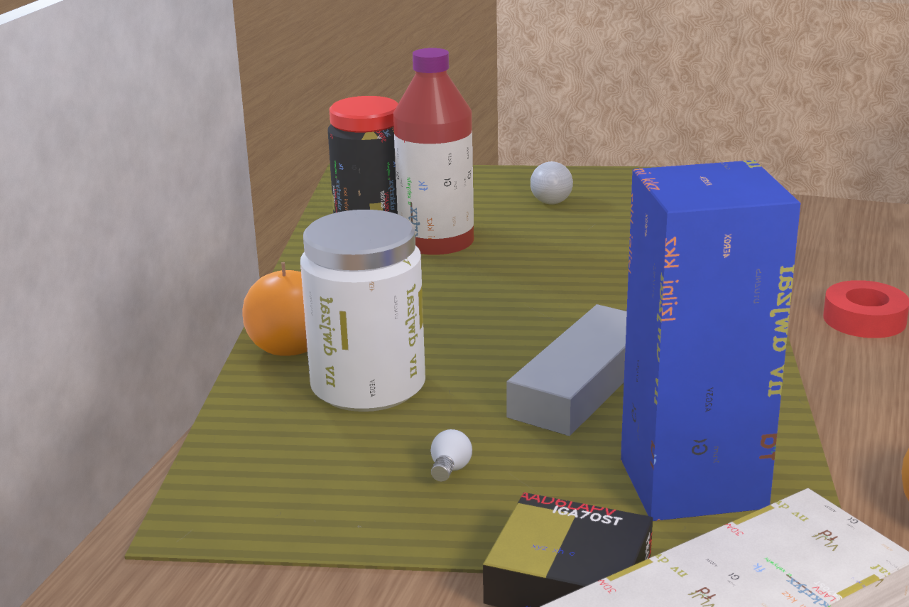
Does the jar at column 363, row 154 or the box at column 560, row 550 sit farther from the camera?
jar
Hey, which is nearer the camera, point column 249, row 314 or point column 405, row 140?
point column 249, row 314
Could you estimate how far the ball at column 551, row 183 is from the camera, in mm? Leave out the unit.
1182
